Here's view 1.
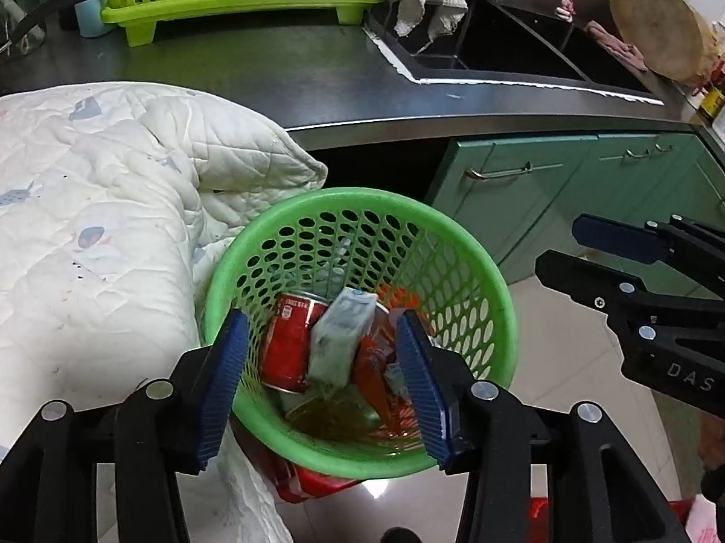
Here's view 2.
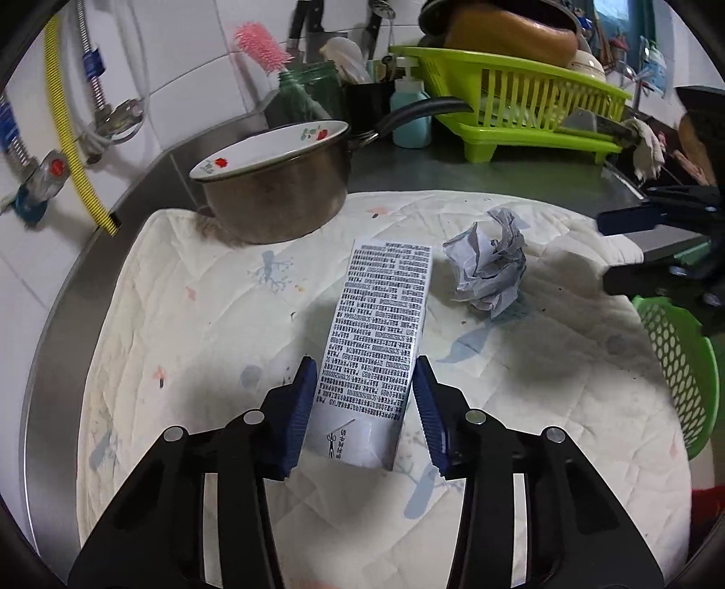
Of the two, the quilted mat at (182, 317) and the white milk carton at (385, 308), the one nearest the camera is the white milk carton.
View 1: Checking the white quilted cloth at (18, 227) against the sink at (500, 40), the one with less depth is the white quilted cloth.
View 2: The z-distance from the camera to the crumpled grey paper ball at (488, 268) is 18.3 cm.
